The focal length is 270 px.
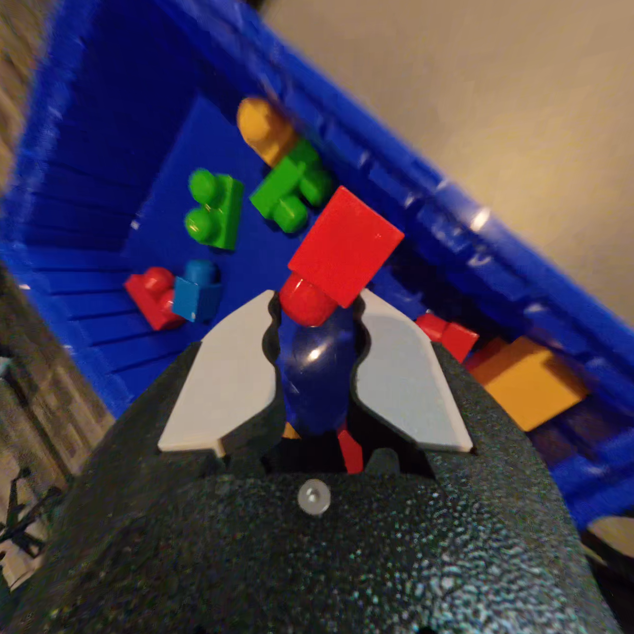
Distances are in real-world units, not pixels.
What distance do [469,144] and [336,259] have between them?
16.7cm

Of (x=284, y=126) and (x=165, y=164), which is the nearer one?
(x=284, y=126)

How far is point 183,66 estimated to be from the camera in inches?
9.41

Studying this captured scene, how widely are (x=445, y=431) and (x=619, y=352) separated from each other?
90 mm

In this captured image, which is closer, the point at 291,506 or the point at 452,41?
the point at 291,506

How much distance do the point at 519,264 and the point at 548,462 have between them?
97mm

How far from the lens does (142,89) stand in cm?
23.0

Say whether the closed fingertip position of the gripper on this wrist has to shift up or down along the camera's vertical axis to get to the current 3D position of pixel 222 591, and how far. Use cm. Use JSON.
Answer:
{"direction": "down", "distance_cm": 4.7}

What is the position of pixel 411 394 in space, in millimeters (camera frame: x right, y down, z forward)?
(27, 22, 77)

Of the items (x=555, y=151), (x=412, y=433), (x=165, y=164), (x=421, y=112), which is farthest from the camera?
(x=165, y=164)

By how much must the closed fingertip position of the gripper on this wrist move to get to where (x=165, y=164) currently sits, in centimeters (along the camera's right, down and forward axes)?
(-16.3, -15.8, 13.6)

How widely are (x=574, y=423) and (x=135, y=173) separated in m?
0.40

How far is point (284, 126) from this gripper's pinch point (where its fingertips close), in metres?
0.14

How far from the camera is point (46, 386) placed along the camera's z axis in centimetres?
187.9

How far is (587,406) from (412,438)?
134 millimetres

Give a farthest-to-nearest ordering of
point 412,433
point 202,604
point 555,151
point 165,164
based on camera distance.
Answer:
point 165,164, point 555,151, point 412,433, point 202,604

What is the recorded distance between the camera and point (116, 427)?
6.6cm

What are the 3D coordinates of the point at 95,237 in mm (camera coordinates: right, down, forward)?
(-249, -89, 299)

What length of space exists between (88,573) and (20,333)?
9.270 ft

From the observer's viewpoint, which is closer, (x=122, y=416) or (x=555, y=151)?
(x=122, y=416)

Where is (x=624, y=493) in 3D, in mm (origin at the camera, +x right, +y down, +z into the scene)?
(122, 70, 105)

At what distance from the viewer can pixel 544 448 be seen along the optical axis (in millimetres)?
135

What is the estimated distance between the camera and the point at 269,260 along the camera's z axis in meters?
0.26

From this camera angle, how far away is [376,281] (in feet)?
0.74

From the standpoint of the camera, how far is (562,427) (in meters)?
0.14

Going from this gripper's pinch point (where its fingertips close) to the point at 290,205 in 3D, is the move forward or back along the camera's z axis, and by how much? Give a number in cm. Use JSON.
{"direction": "forward", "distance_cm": 6.3}

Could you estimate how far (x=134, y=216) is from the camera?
311 millimetres
